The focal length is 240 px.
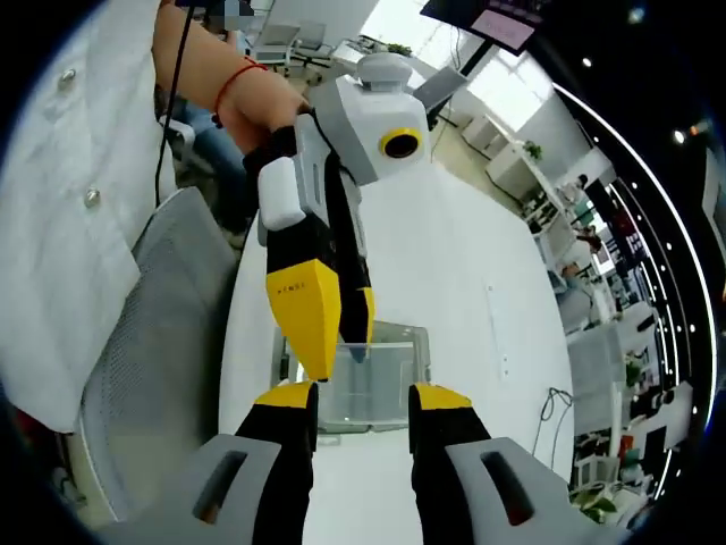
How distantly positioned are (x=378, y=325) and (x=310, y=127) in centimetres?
29.0

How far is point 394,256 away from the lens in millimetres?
479

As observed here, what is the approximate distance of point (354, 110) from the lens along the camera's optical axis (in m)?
0.108

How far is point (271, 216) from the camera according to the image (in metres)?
0.095

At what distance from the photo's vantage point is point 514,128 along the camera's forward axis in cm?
369.9

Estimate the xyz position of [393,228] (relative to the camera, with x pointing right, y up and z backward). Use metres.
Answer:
(0.064, 0.108, -0.516)

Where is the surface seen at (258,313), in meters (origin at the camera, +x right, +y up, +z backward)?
(-0.149, -0.051, -0.314)

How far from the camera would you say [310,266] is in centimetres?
9.6

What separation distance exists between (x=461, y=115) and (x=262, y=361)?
5266 mm

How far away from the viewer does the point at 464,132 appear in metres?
3.781

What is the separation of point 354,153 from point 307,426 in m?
0.148

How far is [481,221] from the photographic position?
748mm

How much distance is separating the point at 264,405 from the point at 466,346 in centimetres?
46.9

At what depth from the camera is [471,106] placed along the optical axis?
351.1cm

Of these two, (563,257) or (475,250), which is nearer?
(475,250)

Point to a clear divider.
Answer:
(361, 369)

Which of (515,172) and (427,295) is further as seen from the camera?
(515,172)

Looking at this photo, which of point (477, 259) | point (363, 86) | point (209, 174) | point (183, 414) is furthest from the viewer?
point (209, 174)
